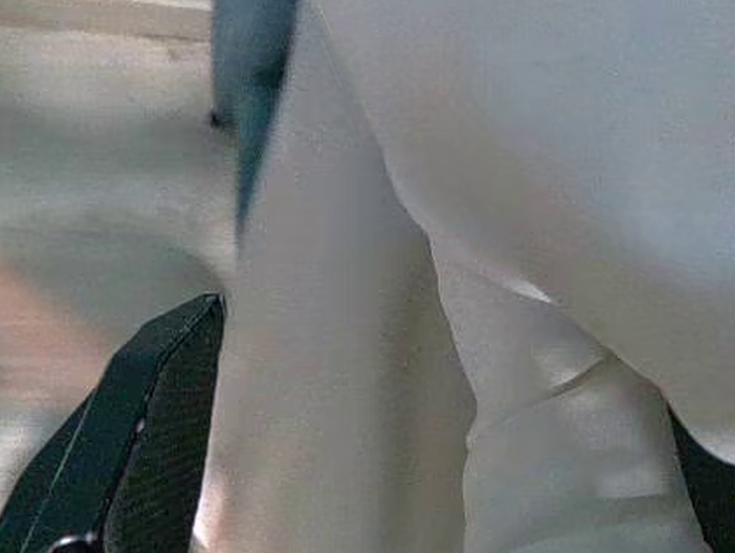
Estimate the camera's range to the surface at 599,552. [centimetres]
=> 8.5 cm
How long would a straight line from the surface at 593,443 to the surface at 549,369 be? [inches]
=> 0.5 in
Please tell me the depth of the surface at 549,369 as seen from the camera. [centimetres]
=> 9.9 cm
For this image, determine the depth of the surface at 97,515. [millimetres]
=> 72 mm
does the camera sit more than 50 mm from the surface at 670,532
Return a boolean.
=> True
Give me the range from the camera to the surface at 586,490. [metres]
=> 0.090 m
